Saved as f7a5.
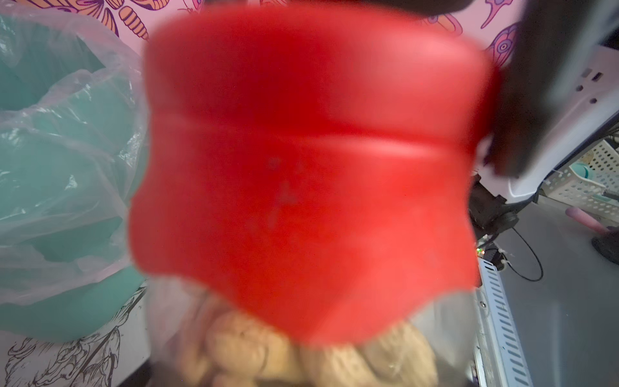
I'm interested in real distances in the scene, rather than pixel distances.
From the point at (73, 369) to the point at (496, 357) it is 568 mm.
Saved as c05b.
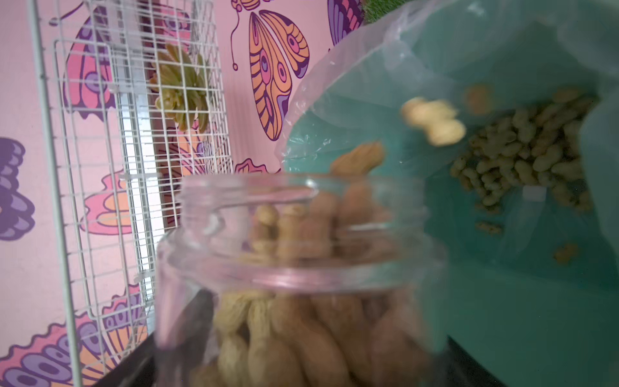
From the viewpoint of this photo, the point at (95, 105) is 259 mm away.
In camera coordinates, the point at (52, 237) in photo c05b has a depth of 245 mm.
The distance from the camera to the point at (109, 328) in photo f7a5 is 277 mm.
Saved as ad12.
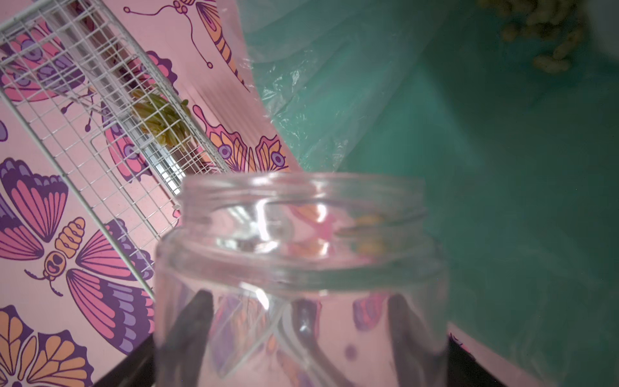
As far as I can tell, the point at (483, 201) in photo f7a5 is 365 mm from the camera.
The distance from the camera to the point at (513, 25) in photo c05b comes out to 71 mm.
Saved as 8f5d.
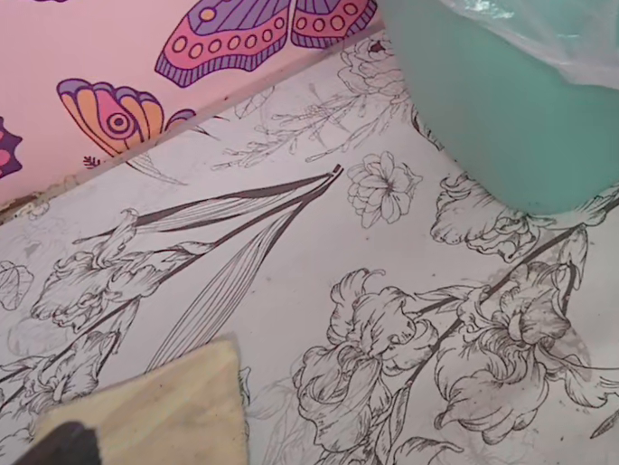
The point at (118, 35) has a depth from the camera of 538 mm.
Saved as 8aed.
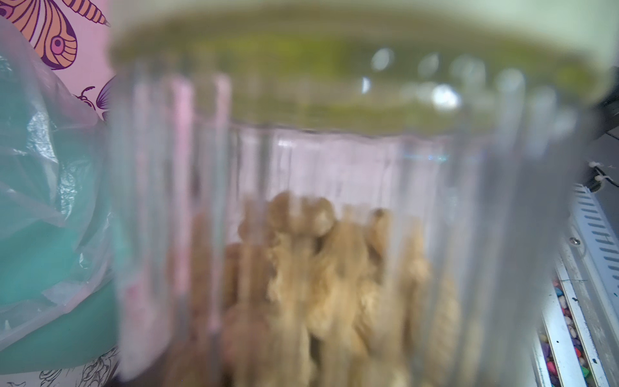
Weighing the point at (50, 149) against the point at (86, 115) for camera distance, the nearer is the point at (50, 149).
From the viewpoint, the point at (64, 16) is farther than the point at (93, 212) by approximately 218 mm.
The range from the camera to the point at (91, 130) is 179 mm.
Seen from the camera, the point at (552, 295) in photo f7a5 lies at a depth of 420 mm.
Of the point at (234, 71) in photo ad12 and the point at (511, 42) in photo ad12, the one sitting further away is the point at (234, 71) in photo ad12.
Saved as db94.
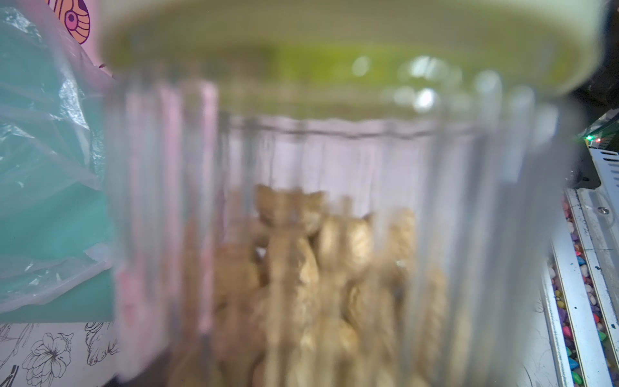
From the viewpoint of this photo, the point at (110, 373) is 257 mm away.
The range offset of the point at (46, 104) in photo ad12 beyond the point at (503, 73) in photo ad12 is 102 mm.
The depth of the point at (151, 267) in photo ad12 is 339 mm.
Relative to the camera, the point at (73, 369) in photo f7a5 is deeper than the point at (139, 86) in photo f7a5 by 53 mm.
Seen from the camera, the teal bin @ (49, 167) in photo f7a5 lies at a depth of 136 mm.
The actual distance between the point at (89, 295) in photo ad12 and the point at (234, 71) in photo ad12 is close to 399 mm.
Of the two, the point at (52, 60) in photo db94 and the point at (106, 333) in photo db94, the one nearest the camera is the point at (52, 60) in photo db94.
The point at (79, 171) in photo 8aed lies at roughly 163 mm from the camera.
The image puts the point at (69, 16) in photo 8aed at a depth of 399 mm.
